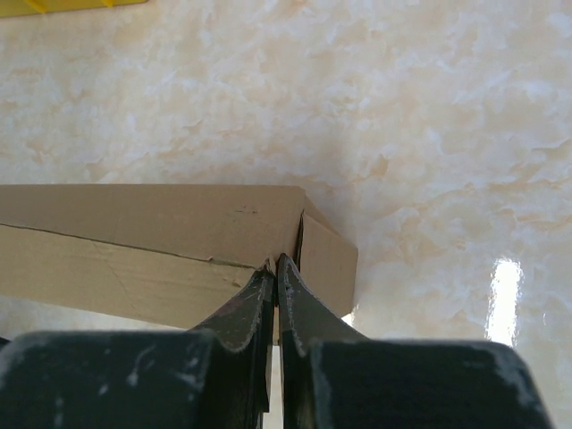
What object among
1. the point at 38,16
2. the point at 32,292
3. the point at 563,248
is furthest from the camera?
the point at 38,16

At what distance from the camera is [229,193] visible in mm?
189

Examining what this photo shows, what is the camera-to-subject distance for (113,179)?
43.4 centimetres

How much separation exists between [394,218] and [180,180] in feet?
0.78

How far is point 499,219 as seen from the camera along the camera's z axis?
293 millimetres

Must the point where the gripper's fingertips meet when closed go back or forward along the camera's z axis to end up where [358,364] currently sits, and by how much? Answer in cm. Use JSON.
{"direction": "back", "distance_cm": 11.7}

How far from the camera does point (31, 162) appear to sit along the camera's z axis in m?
0.49

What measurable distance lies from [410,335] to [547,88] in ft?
0.78

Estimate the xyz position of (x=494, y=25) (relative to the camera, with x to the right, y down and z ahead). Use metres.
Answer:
(0.185, -0.171, 0.308)

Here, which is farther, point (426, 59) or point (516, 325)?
point (426, 59)

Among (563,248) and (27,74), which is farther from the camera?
(27,74)

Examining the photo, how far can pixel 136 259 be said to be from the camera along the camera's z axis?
18.0 centimetres

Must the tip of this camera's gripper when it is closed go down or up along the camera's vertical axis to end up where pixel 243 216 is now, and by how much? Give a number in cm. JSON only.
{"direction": "up", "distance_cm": 2.1}

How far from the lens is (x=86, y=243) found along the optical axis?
0.625 ft

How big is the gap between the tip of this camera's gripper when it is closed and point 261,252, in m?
0.01

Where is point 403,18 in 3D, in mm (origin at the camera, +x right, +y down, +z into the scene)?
(113, -192, 335)

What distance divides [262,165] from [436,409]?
1.145 ft

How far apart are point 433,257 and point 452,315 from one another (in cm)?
5.2

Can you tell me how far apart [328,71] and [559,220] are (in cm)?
24.5

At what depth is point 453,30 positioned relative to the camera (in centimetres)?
31.8

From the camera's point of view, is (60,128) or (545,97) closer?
(545,97)

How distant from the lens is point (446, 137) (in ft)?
1.03

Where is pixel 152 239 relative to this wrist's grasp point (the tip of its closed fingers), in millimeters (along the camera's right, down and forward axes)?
(-65, -9, 30)

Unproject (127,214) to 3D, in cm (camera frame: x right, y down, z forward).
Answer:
(-8.9, -0.2, 19.5)

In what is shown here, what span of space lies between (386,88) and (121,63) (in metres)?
0.34

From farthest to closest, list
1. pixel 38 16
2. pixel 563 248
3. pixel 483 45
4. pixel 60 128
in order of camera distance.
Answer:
pixel 38 16 → pixel 60 128 → pixel 483 45 → pixel 563 248

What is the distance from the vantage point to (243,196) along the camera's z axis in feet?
0.60
